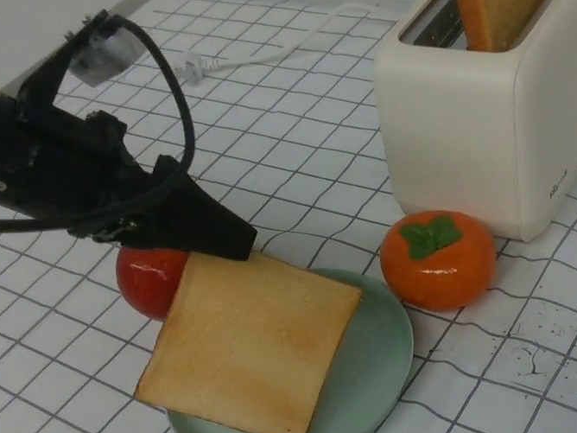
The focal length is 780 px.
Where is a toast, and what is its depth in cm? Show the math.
Pixel: (259, 318)
Edge pixels: (217, 423), (279, 261)
Span in pixels = √((279 - 217)² + (423 - 261)²) = 173 px
Actual span ≈ 11.4 cm
Depth = focal length × actual span / span in pixels = 780 × 11.4 / 173 = 51.4 cm
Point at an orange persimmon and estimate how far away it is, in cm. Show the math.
Pixel: (440, 245)
Edge pixels: (381, 260), (496, 260)
Span in pixels = 496 - 381 = 115 px
Actual span ≈ 8.4 cm
Depth = focal length × actual span / span in pixels = 780 × 8.4 / 115 = 57.0 cm
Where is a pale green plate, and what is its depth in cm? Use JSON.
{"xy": [370, 367], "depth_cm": 56.9}
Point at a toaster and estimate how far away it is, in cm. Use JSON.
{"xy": [493, 117], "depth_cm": 52.9}
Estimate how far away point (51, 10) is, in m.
1.135
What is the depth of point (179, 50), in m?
1.025
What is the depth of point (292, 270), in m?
0.523
